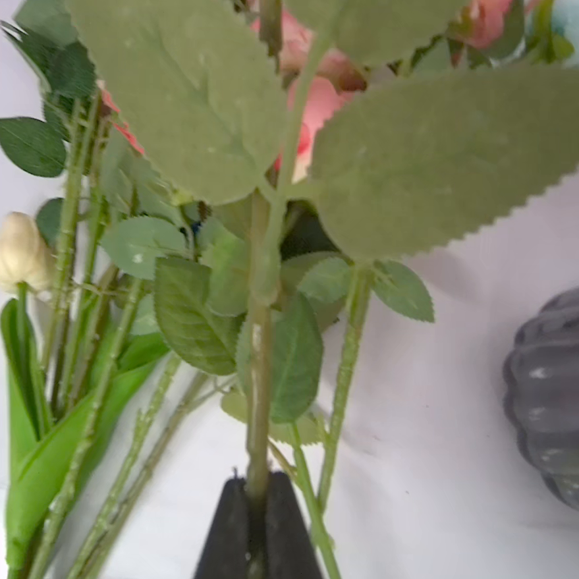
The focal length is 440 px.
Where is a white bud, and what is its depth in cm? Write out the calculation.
Pixel: (17, 253)
Edges: (13, 212), (17, 283)
Apparent size = √((17 − 13)² + (283 − 212)²) = 71 px
Physical size ≈ 3.8 cm
Distance = focal length × physical size ÷ apparent size = 440 × 3.8 ÷ 71 = 23.5 cm
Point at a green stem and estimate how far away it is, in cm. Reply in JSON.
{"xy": [61, 506], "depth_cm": 19.8}
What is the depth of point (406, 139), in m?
0.075
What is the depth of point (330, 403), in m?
0.229
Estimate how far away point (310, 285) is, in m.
0.180
